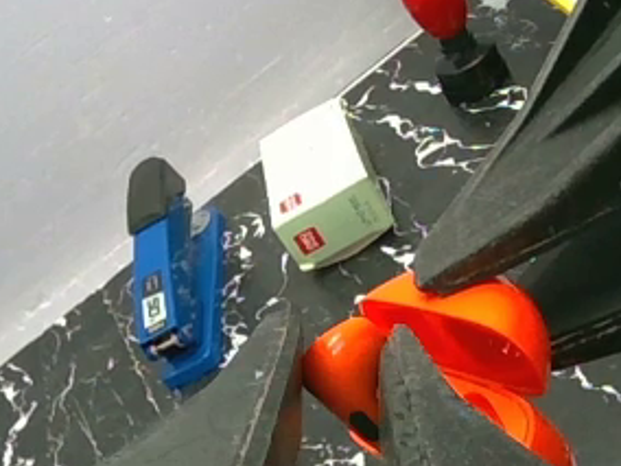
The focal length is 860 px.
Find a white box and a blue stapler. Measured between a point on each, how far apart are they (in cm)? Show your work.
White box: at (331, 208), depth ≈ 43.2 cm
Blue stapler: at (180, 270), depth ≈ 46.7 cm
Offset in the image plane ≈ 8.9 cm
Depth offset = 46.7 − 43.2 = 3.5 cm
Distance = √(offset in the image plane² + depth offset²) = √(8.9² + 3.5²) = 9.6 cm
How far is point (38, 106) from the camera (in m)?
0.55
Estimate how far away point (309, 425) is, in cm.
37.4
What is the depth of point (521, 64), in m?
0.51
